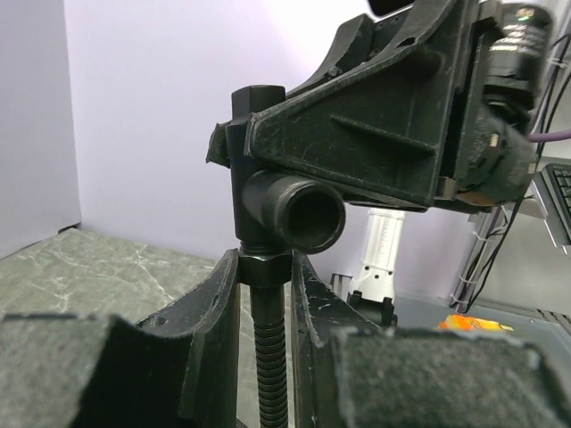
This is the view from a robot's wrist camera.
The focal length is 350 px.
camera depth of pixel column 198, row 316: 0.078 m
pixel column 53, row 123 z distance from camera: 0.818 m
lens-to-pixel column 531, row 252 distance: 0.855 m
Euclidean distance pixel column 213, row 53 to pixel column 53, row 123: 0.419 m
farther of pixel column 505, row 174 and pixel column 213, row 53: pixel column 213, row 53
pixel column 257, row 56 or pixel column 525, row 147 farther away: pixel column 257, row 56
